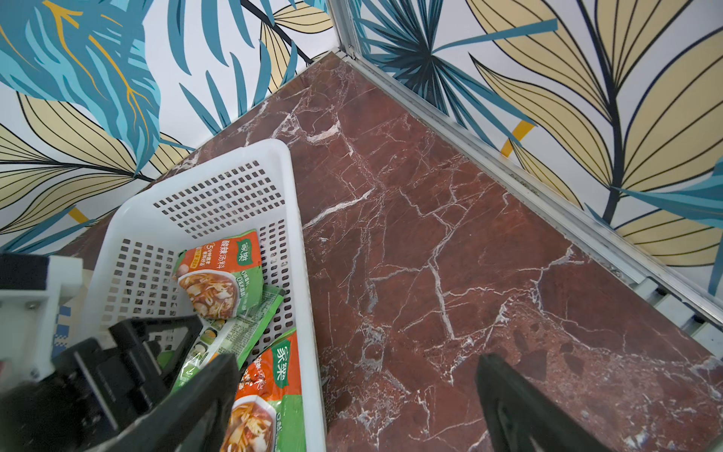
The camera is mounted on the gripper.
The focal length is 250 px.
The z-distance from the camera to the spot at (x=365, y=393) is 0.270 metres.
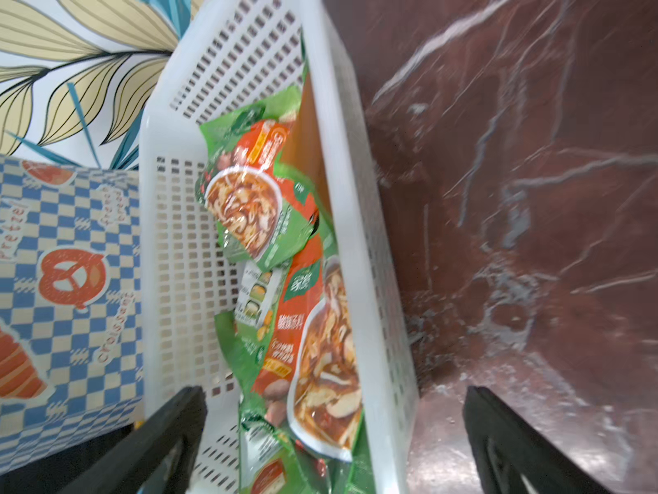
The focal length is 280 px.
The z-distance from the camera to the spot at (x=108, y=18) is 0.416 metres.
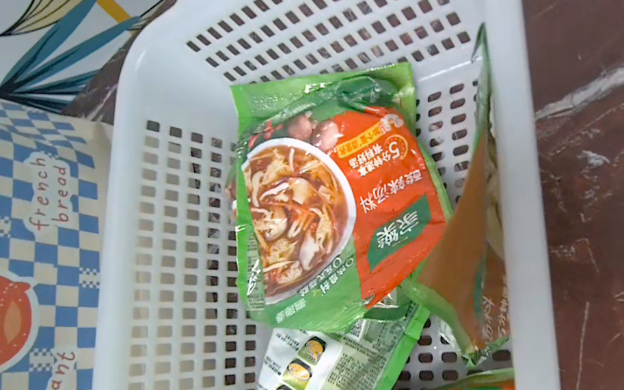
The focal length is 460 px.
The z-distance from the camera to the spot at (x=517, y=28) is 0.154 metres.
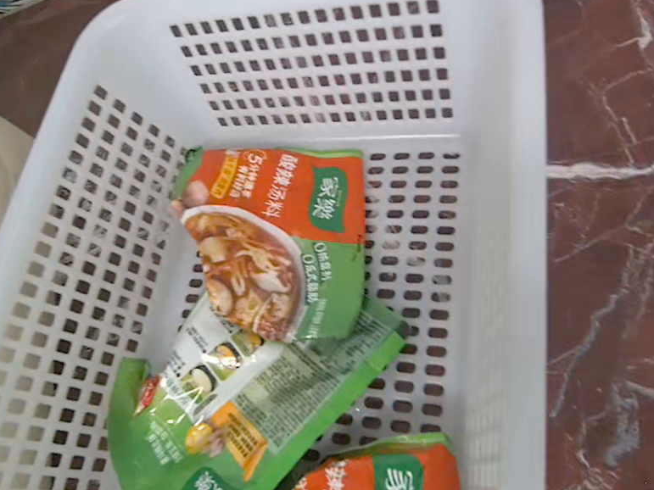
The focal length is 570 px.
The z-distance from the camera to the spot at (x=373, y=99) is 0.350 metres.
